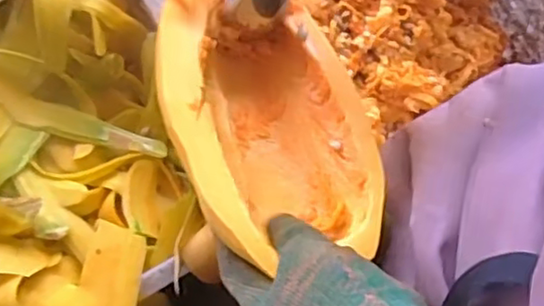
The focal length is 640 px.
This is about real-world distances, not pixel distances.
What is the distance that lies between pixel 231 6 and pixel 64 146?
196 millimetres

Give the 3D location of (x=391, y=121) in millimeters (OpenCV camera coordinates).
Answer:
(121, -31, 637)

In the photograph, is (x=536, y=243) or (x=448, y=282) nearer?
(x=536, y=243)

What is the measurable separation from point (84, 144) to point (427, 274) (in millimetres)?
305

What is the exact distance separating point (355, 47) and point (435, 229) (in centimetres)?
30.3

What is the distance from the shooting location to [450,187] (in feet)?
1.194

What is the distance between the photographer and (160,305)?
491 mm

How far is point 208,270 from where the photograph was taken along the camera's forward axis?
46.0cm

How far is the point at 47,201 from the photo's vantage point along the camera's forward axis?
1.630 feet

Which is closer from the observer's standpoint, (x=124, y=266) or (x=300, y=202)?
(x=300, y=202)

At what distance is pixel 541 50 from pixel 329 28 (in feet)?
0.771

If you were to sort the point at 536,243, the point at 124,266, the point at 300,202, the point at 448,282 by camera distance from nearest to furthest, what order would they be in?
the point at 536,243 < the point at 448,282 < the point at 300,202 < the point at 124,266

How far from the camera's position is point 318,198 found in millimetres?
405

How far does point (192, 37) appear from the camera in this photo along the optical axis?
1.378ft

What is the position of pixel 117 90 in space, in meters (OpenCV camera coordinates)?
(-0.125, -0.051, 0.546)

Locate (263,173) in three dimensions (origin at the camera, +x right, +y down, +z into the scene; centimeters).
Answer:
(-0.5, 1.4, 41.9)

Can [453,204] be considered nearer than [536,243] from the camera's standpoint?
No

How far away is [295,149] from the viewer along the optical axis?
16.93 inches

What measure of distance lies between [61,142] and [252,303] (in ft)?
0.859

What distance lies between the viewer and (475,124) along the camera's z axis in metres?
0.402

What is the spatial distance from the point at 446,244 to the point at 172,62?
19.7 cm

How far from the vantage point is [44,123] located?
1.736 ft

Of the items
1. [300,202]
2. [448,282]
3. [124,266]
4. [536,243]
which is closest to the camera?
[536,243]
